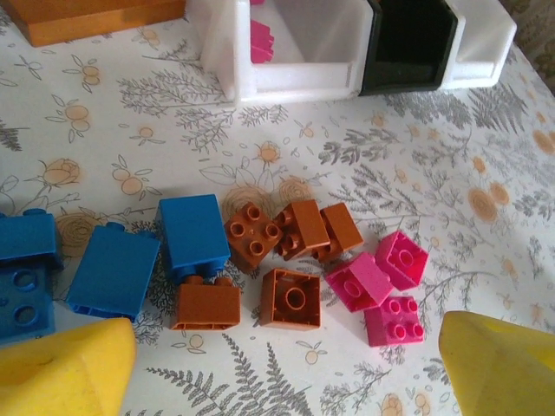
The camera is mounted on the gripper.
> Looking at the photo, should the gripper move up or down to increase its distance from the black container seen at (413, 30)?
A. up B. down
B.
> Determine if the black container seen at (413, 30) sits right or left of the orange-brown block seen at (290, 299) in the picture.
A. right B. left
A.
> Is 20 centimetres of forward travel enough to carry the fingertips beyond the point where they line up with the orange-brown block seen at (290, 299)?
A. Yes B. No
A.
